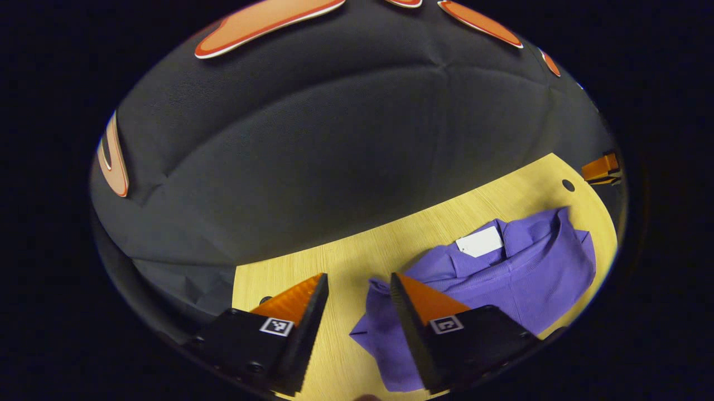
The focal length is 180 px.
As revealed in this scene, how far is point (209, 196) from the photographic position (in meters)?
0.183

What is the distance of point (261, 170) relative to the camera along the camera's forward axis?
180mm

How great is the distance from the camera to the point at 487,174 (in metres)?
0.314

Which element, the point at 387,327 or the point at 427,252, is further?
the point at 427,252

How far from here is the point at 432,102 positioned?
0.152 m

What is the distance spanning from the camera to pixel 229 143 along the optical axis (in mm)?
139

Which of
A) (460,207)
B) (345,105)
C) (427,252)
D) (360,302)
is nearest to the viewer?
(345,105)

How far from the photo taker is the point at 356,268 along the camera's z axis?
1.093 ft

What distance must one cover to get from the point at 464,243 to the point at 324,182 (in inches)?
10.96

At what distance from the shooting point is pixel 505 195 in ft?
1.083

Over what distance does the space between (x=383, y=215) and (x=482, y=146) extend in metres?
0.236

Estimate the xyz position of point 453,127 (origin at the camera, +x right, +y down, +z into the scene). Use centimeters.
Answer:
(12.4, -11.2, 18.6)

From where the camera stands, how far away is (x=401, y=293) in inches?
4.32

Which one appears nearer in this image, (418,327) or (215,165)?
(418,327)

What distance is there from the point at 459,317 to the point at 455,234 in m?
0.297

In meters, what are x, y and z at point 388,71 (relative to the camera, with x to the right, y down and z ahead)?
(0.028, -0.136, 0.116)

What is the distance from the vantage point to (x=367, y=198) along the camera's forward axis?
0.277 meters

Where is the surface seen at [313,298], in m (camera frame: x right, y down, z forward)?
(-0.030, 0.074, 0.103)

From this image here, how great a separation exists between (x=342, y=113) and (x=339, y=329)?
36.2cm

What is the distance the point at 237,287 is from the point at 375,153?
19.99 inches

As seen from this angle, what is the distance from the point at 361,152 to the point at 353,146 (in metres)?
0.014

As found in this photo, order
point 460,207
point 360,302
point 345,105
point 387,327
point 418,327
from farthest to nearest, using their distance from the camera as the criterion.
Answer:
point 460,207 > point 360,302 > point 387,327 > point 345,105 > point 418,327
